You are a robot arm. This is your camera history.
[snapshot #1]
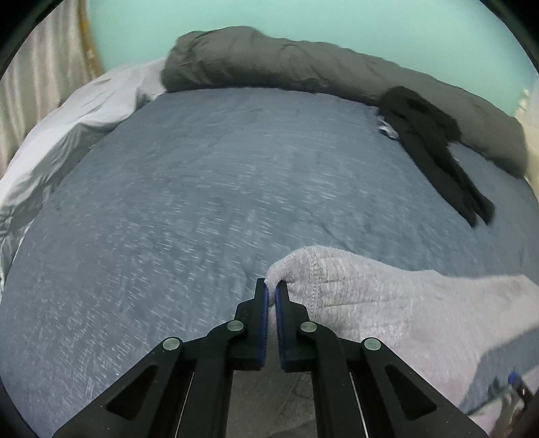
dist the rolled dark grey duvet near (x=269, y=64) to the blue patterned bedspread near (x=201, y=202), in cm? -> 55.3
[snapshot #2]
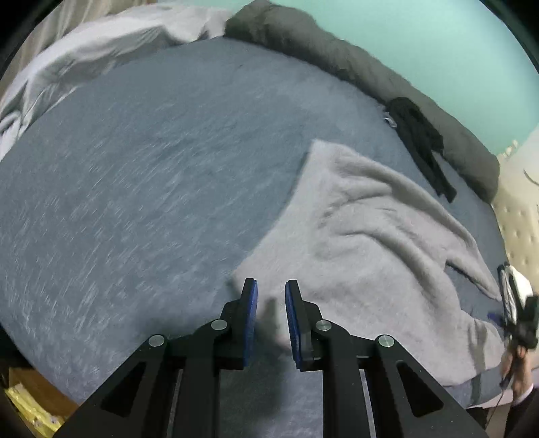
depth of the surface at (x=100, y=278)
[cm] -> 13.7
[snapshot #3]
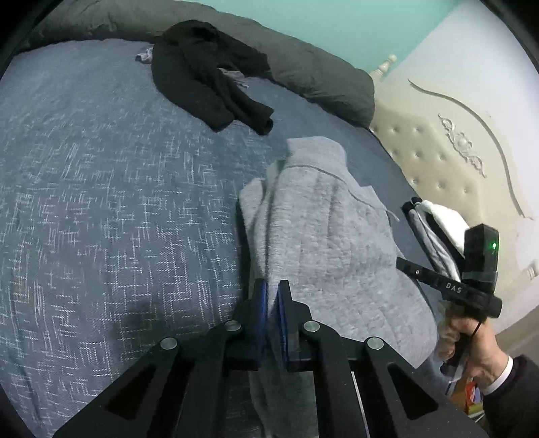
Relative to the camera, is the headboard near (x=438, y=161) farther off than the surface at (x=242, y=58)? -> yes
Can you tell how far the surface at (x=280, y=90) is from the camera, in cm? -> 64.4
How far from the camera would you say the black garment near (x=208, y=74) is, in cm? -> 32.5
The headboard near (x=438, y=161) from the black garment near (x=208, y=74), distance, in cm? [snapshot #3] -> 99.6
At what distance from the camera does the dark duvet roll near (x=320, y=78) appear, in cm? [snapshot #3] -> 68.5
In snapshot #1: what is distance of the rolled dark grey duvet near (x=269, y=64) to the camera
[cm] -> 51.9
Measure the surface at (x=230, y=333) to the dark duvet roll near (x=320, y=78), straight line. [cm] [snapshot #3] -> 93.5
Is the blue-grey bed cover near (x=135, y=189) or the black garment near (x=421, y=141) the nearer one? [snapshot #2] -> blue-grey bed cover
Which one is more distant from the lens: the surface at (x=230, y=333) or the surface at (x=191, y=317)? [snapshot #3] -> surface at (x=191, y=317)
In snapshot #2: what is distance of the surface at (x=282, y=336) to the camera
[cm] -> 17.3
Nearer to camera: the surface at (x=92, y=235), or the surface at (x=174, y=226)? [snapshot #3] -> surface at (x=92, y=235)
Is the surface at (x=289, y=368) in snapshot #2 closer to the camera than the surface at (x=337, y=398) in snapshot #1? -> no
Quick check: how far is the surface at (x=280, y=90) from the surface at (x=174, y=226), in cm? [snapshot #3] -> 70.9
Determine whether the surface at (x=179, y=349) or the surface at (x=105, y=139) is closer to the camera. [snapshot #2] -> surface at (x=179, y=349)
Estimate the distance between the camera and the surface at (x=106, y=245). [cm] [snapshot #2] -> 15.2
